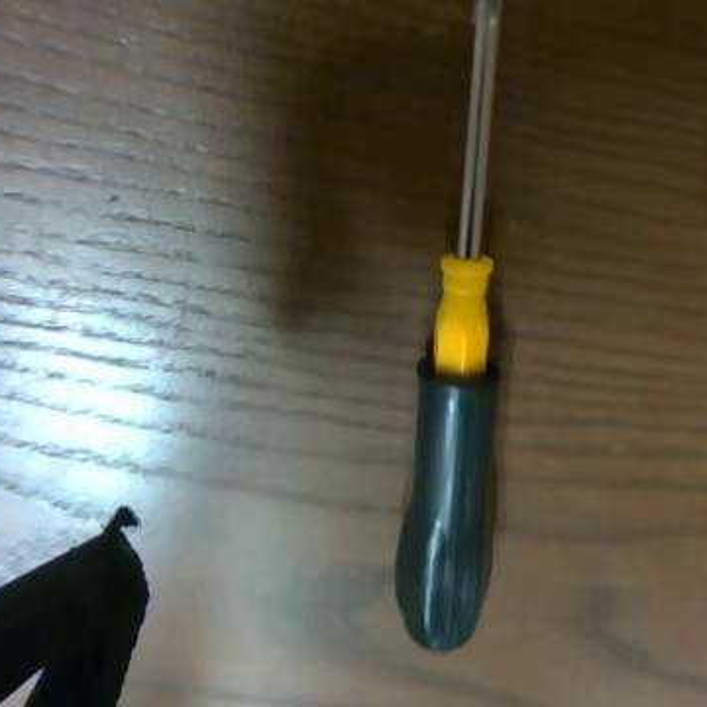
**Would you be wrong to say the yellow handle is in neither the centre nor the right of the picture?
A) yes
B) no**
A) yes

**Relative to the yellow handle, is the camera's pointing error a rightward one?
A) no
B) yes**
A) no

